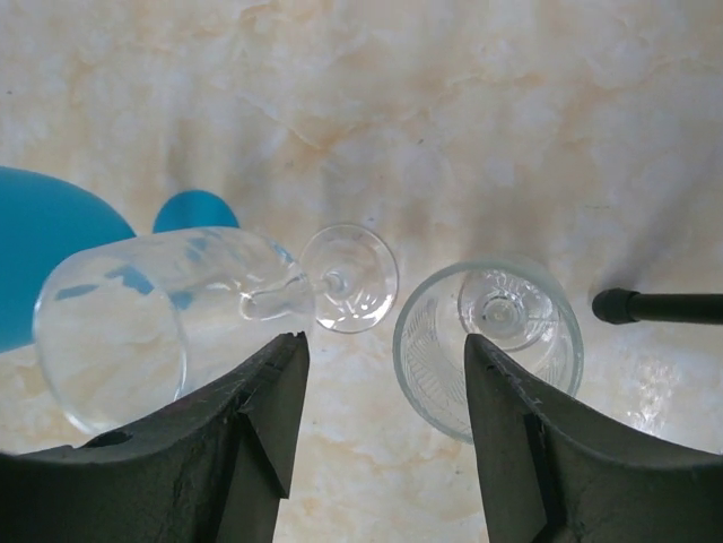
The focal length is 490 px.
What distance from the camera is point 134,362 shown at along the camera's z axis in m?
0.152

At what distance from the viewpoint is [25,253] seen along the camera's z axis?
0.641ft

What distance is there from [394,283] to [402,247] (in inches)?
0.90

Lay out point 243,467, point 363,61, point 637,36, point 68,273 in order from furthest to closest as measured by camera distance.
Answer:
point 363,61
point 637,36
point 68,273
point 243,467

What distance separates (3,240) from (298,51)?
197 mm

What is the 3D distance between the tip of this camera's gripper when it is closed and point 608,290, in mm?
168

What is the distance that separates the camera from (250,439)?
9.3 centimetres

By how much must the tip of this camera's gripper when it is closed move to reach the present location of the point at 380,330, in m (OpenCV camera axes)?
(0.006, 0.016, 0.158)

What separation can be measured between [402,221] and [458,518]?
0.189 m

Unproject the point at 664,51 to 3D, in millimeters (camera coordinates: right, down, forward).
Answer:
(154, -111, 236)

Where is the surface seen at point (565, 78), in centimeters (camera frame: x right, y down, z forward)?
(10.9, -10.3, 25.4)

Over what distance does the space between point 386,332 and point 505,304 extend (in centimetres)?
7.6

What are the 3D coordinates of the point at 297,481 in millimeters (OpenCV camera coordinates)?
(-44, 145, 340)

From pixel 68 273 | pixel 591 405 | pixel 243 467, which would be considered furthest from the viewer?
pixel 591 405

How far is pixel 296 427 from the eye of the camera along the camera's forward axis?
0.136 m

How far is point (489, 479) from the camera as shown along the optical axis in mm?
110

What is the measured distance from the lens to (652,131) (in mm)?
241

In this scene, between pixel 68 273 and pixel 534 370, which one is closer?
pixel 68 273

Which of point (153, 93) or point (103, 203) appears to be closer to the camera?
point (103, 203)

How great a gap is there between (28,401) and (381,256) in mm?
340

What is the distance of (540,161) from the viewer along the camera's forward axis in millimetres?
263

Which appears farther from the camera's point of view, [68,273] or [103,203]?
[103,203]

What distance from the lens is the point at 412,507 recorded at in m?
0.311

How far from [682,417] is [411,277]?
16.7 centimetres

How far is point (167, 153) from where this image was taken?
351mm

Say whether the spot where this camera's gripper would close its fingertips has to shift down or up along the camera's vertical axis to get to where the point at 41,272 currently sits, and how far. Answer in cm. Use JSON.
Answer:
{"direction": "up", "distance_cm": 2.1}

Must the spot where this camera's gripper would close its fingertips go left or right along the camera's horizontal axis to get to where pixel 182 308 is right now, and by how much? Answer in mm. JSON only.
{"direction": "left", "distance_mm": 56}
